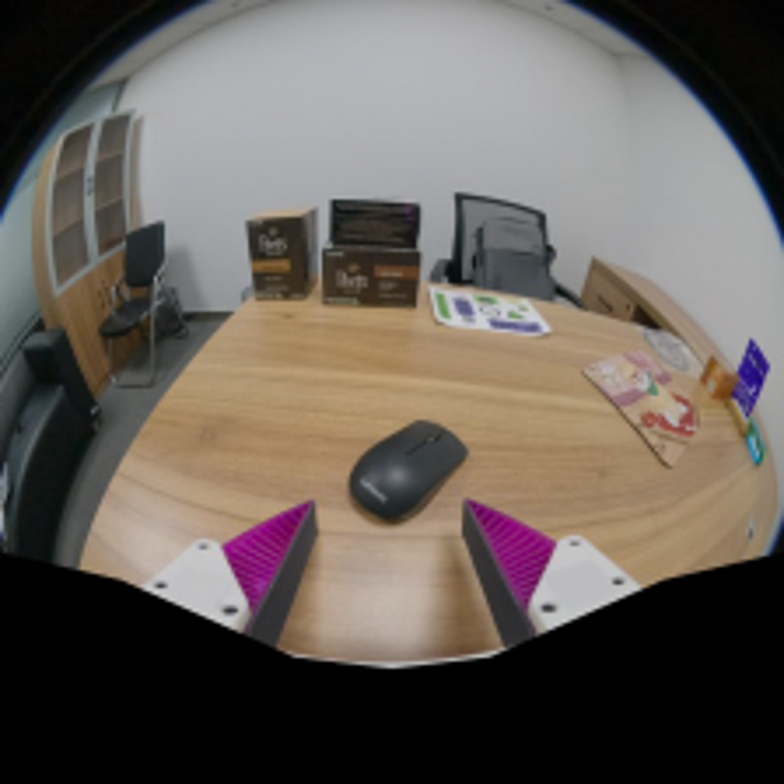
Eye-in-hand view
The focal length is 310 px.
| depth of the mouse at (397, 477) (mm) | 215 |
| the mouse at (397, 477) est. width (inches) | 2.3 |
